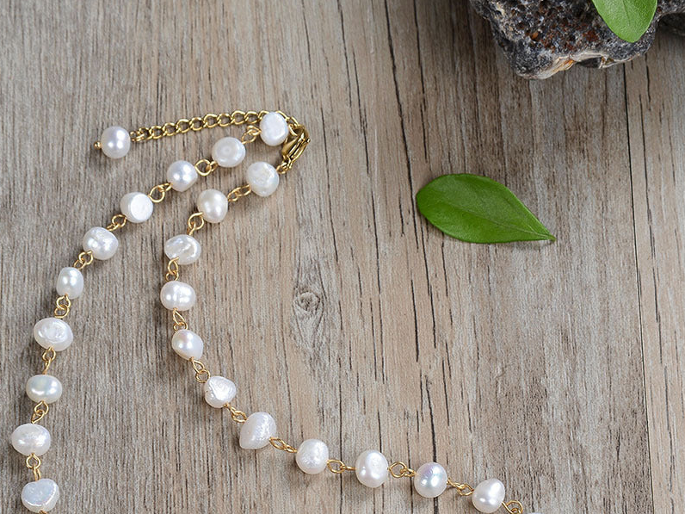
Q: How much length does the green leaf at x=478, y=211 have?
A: Roughly 3 cm
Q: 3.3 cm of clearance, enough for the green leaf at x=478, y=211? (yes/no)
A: Yes
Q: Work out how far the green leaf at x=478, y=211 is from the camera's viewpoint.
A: Roughly 28 cm
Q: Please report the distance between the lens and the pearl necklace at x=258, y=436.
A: Roughly 27 cm
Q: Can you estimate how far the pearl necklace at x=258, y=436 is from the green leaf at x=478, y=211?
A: Roughly 7 cm
